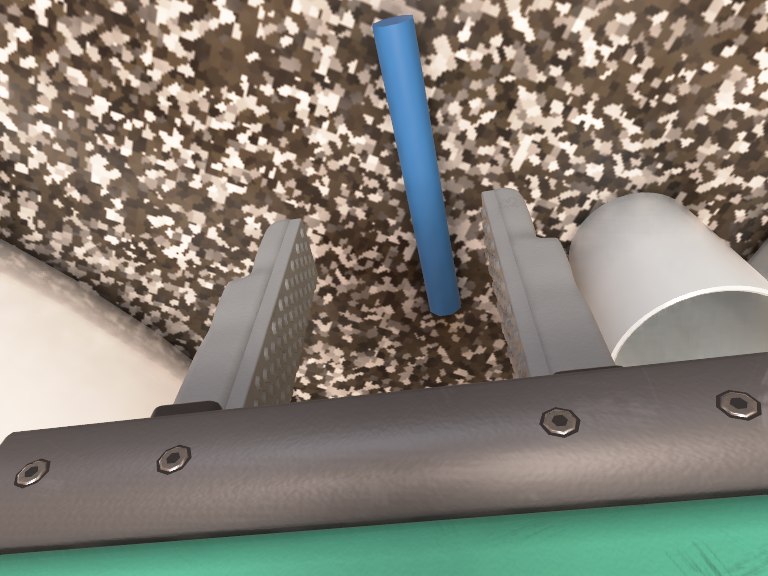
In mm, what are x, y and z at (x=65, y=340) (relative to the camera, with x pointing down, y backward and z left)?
(22, -239, 133)

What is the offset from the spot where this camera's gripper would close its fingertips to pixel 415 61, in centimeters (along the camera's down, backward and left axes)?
(-6.8, -4.5, -0.8)

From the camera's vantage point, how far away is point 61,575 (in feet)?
0.21

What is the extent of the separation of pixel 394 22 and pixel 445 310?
127 mm

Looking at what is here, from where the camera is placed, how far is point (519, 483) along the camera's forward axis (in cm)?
6.4

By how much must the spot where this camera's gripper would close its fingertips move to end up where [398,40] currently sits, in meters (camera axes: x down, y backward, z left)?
(-0.072, -0.039, -0.002)

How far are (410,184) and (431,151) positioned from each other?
0.02 m

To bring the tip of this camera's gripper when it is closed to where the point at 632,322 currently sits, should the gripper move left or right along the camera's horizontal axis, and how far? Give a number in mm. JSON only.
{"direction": "right", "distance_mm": 80}

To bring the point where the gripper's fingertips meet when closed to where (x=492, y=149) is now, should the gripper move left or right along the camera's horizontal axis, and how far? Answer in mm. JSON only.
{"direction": "right", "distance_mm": 42}

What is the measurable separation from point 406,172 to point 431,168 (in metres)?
0.01

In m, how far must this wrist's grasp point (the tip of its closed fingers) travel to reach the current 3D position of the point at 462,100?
0.09

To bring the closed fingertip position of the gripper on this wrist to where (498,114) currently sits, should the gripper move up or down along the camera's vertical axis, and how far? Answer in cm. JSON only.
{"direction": "up", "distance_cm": 5.5}

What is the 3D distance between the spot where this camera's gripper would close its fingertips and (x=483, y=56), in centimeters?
9.8

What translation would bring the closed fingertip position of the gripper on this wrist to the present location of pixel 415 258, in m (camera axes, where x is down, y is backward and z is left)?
(0.001, -0.108, -0.012)

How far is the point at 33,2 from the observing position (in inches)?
8.38

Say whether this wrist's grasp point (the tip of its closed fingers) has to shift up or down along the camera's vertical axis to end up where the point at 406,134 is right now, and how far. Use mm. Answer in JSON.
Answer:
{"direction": "up", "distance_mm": 44}

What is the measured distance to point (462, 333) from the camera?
29.7 cm

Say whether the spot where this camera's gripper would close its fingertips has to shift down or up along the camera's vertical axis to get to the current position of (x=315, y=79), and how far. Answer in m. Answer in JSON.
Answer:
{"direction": "up", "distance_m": 0.067}

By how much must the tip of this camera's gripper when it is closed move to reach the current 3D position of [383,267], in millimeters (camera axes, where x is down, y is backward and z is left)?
(5, -111, 4)

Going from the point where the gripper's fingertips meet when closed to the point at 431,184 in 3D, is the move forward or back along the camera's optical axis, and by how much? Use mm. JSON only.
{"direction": "forward", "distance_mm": 71}
